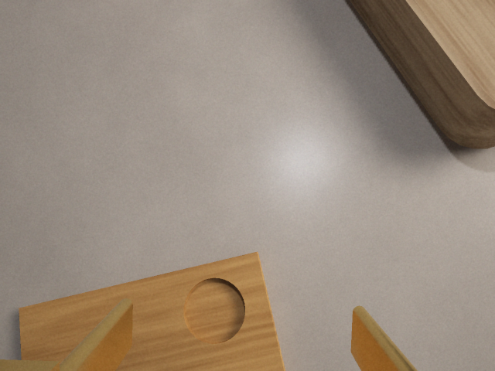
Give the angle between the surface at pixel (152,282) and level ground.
0°
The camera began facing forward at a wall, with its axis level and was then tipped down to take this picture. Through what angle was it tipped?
75°
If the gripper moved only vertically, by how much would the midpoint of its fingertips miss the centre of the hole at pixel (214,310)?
3 cm
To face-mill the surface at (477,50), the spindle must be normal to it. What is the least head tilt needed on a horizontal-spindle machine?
90°
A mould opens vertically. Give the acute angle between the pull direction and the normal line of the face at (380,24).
90°
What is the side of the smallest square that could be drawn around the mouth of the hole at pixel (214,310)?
4 cm
